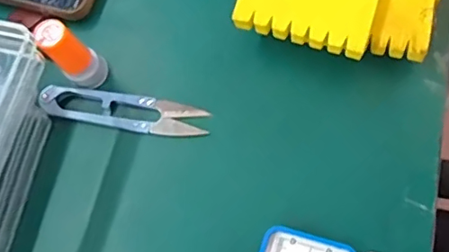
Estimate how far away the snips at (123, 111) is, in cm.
32.3
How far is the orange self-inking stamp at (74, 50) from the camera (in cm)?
30.7
